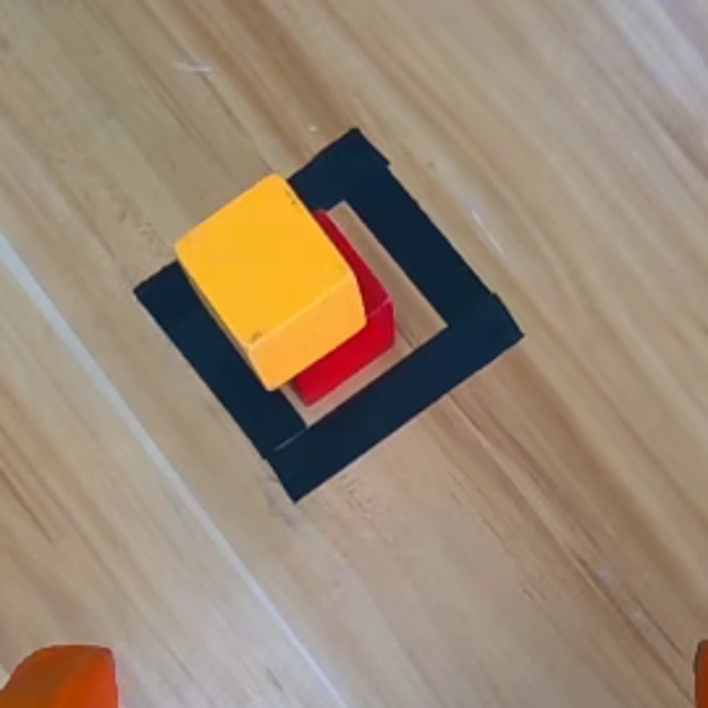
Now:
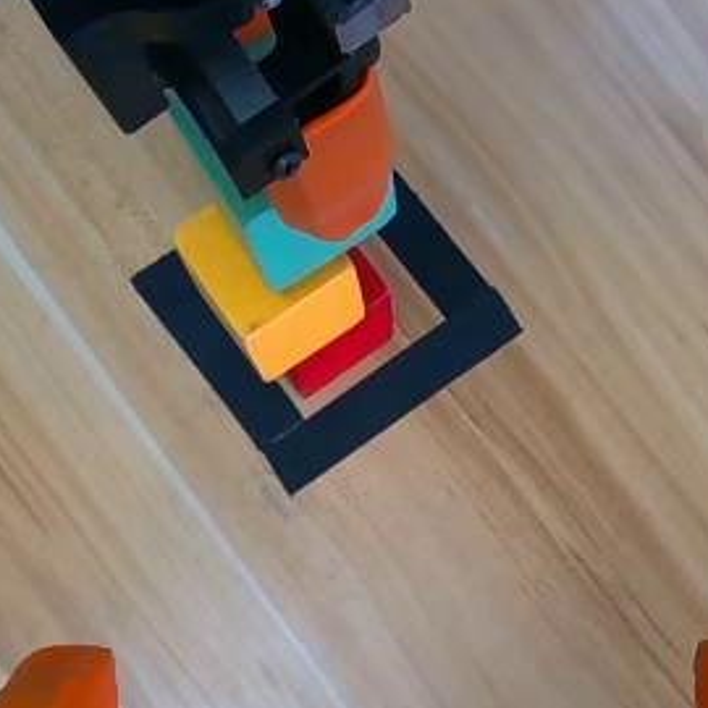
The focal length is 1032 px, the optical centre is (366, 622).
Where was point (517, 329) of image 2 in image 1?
[519, 334]
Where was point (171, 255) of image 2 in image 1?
[173, 266]
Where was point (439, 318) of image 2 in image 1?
[440, 325]
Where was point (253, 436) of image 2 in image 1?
[256, 444]
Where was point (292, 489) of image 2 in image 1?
[296, 495]
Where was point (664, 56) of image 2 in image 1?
[661, 60]
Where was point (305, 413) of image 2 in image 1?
[308, 420]
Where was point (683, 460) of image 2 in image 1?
[684, 462]
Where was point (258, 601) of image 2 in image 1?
[263, 608]
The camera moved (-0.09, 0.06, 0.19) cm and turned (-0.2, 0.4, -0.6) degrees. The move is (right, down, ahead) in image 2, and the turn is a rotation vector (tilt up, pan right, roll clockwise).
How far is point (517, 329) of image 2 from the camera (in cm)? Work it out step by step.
In image 1: (519, 334)
Lens distortion: small
With the camera's turn undone = (519, 334) rotated by (0.2, -0.4, 0.6) degrees = (515, 332)
Shift in y = 332 - 329 = 3 px, too small to triangulate
Depth by eye ~ 36.7 cm
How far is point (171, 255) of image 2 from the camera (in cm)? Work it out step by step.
In image 1: (173, 266)
Lens distortion: small
With the camera's turn undone = (173, 266) rotated by (0.2, -0.4, 0.6) degrees = (169, 259)
Shift in y = 259 - 255 = 4 px, too small to triangulate
Depth by eye ~ 37.6 cm
